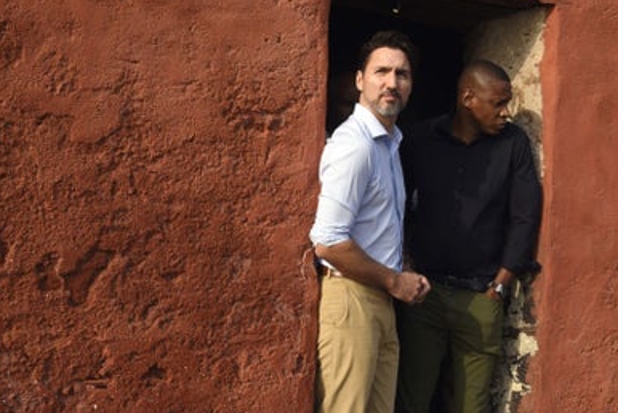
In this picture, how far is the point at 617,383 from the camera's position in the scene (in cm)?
328

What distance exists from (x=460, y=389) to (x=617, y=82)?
1.23 m

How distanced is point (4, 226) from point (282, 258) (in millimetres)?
768

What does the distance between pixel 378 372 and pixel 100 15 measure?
1.35m

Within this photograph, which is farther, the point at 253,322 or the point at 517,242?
the point at 517,242

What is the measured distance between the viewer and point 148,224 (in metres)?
2.50

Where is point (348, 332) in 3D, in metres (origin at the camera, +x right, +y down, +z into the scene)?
(0.12, 0.37, 2.72)

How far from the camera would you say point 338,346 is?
8.93 ft

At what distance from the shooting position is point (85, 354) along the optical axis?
2407 millimetres

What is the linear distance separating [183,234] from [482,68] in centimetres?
121

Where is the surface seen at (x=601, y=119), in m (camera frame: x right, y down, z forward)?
(1.03, -0.31, 3.27)

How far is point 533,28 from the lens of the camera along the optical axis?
10.8 ft

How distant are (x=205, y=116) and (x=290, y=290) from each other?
0.55 metres

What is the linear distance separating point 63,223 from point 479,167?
4.69 feet

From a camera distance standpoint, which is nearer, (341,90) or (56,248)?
(56,248)

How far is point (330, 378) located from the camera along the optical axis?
2726mm

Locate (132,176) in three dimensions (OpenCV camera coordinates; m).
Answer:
(-0.47, -0.08, 2.49)

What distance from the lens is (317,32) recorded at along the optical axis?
2.76 m

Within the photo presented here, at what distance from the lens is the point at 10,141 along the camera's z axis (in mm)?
2350

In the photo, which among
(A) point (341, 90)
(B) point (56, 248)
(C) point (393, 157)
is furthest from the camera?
(A) point (341, 90)

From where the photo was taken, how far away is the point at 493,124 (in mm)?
3108

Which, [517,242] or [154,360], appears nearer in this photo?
[154,360]

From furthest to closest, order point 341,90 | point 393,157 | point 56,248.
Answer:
1. point 341,90
2. point 393,157
3. point 56,248
